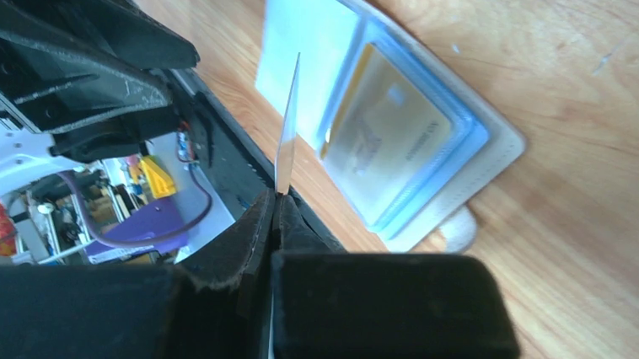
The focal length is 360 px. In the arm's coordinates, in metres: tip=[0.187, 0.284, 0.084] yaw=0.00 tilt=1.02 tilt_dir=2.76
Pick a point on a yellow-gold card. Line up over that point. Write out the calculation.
Yellow-gold card: pixel (389, 135)
Where the gripper would land: (379, 155)
Gap right in the image ≈ 0.005 m
Gap up in the image ≈ 0.014 m
Image right, in the arm's axes = (cos(yaw), sin(yaw)) = (cos(0.00), sin(0.00)) = (1.000, 0.000)
Image up, in the arm's axes = (-sin(yaw), cos(yaw)) = (0.000, 1.000)
Move = gap right · image right + gap up · image up = 0.005 · (1.000, 0.000) + 0.014 · (0.000, 1.000) = (0.005, 0.014) m
New position = tip + move = (0.187, 0.284) + (0.005, 0.014) = (0.192, 0.298) m
Distance to move = √(0.005² + 0.014²) = 0.015 m
Already lined up (within 0.02 m)? 0.015 < 0.02, so yes
